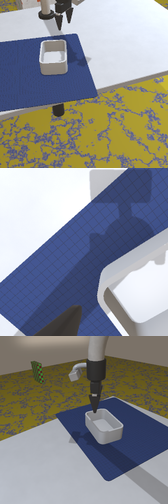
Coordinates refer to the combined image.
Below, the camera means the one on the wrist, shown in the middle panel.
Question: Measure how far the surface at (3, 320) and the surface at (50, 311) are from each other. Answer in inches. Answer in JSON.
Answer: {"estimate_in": 2.9}

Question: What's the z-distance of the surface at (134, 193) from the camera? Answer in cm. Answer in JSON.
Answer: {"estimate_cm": 24.1}

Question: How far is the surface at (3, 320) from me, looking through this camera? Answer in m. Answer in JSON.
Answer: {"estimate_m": 0.306}

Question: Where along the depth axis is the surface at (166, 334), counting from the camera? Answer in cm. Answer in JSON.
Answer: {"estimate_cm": 21.9}

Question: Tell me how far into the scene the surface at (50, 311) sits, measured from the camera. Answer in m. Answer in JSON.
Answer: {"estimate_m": 0.290}

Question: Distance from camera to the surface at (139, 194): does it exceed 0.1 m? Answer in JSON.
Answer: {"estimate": true}

